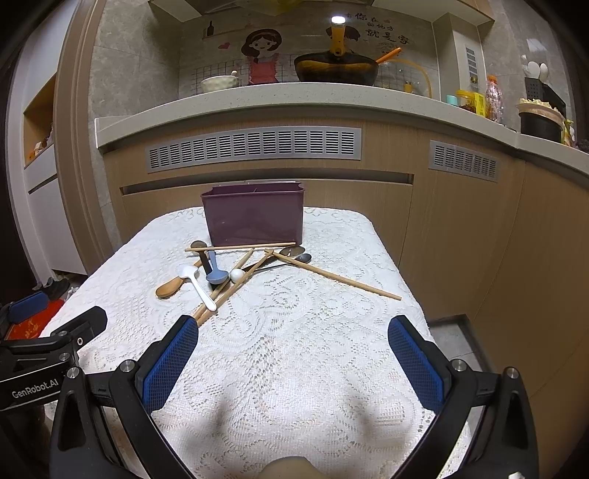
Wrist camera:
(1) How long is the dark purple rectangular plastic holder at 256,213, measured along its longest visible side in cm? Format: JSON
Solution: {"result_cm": 17.9}
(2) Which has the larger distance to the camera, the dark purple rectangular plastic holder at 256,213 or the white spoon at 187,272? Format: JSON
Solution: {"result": "dark purple rectangular plastic holder"}
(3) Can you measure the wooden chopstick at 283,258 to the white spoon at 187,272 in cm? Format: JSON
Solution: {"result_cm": 16.0}
